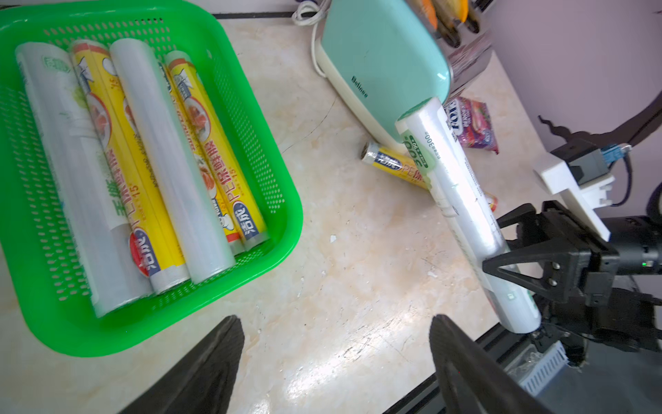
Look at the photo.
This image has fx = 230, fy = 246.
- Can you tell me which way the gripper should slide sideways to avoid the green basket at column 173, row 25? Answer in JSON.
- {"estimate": "right"}
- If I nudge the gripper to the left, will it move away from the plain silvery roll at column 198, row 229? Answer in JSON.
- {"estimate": false}
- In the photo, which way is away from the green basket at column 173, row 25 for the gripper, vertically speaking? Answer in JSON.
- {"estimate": "down"}
